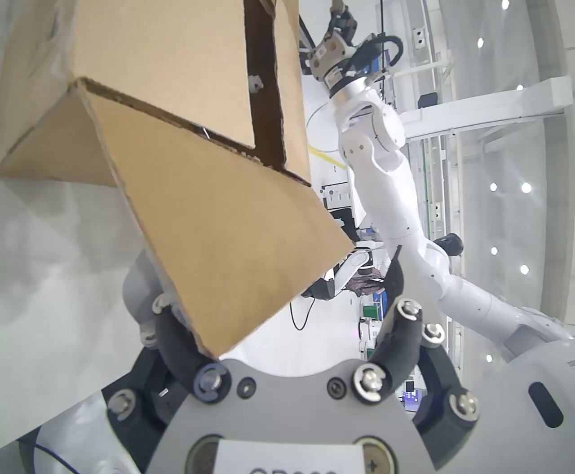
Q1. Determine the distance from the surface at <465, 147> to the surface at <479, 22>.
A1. approximately 357cm

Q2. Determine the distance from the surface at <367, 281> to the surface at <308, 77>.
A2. approximately 311cm

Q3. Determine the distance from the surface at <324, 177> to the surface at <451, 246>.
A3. approximately 216cm

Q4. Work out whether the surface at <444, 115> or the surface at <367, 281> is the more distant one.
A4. the surface at <444, 115>

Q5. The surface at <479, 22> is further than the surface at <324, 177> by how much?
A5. approximately 177cm

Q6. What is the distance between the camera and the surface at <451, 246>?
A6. approximately 177cm

